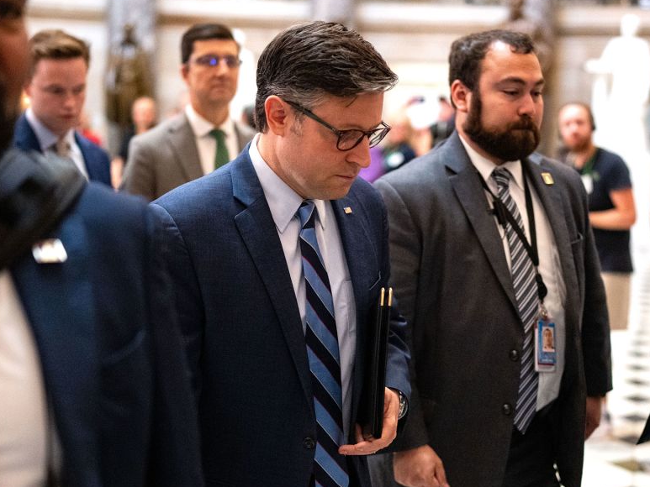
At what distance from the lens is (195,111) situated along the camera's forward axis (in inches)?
177

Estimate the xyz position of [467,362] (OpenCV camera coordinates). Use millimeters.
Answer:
(436, 363, 2739)

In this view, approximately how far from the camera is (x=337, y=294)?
2186 mm

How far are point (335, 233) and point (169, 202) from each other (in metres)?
0.42

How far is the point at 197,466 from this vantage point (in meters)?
1.39

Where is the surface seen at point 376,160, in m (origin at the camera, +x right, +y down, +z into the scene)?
(0.45, -0.72, 7.84)

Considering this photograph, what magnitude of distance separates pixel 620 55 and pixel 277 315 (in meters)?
13.3

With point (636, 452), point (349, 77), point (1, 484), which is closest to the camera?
point (1, 484)

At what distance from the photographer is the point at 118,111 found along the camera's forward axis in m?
20.8

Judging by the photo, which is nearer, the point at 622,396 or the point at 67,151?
the point at 67,151

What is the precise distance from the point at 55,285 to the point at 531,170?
2.11m

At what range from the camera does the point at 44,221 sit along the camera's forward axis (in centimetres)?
122

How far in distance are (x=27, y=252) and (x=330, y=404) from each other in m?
1.04

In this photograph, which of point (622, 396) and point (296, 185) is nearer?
point (296, 185)

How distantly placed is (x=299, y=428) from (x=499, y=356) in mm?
924

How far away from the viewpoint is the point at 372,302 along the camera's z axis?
7.16 feet

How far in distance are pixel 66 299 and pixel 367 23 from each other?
22688 millimetres

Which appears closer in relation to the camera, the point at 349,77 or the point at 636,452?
the point at 349,77

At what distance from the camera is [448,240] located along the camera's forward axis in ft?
9.10

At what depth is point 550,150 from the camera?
73.5 ft

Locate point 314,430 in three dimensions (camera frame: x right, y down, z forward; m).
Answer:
(-0.02, 0.42, 2.04)

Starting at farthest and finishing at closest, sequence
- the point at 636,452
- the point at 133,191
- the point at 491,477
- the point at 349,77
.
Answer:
the point at 636,452, the point at 133,191, the point at 491,477, the point at 349,77

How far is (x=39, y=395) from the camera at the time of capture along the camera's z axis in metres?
1.19
